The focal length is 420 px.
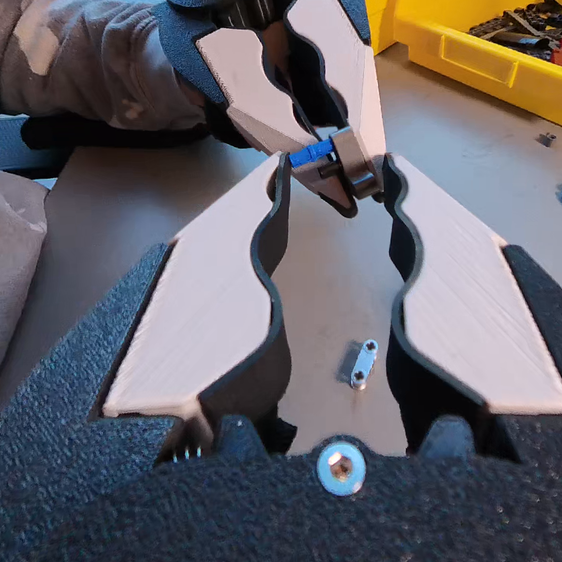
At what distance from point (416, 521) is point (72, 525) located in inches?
1.53

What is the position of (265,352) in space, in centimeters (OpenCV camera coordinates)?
(-0.2, 1.1, 7.5)

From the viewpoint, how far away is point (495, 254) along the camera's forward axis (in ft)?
0.284

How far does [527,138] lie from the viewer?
30.4 centimetres

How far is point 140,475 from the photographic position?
6.4cm

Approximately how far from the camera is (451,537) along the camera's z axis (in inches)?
1.97

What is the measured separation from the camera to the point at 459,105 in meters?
0.342

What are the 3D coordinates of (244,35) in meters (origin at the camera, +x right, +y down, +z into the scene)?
(-0.016, -0.106, 0.166)

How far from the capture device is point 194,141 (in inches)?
13.68

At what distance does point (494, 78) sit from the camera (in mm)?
316

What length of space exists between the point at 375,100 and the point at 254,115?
0.157 feet

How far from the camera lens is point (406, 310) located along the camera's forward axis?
0.256 feet

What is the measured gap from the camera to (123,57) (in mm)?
306

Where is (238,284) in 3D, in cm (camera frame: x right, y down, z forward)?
(-0.8, 0.0, 8.8)
